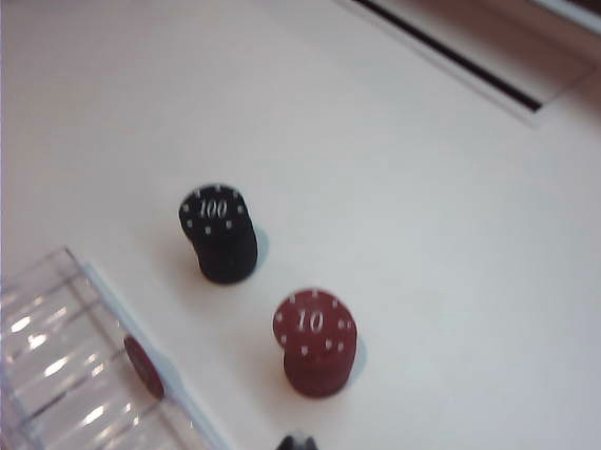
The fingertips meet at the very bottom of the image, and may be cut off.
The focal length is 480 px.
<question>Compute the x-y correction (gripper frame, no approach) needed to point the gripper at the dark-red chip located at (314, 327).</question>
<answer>left 0.008m, then down 0.078m</answer>
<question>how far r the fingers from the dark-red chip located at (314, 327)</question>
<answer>0.147m</answer>
